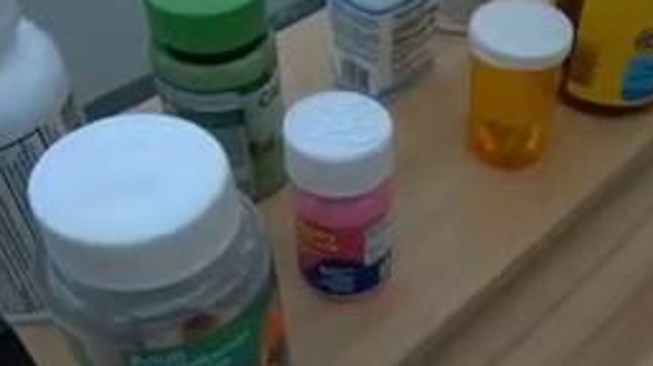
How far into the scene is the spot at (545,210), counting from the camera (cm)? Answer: 37.3
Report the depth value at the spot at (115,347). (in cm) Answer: 23.6
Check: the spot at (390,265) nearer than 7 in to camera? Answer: no
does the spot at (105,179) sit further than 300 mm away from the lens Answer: no
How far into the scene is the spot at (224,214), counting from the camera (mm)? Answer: 230
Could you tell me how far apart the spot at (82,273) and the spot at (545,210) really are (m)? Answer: 0.220
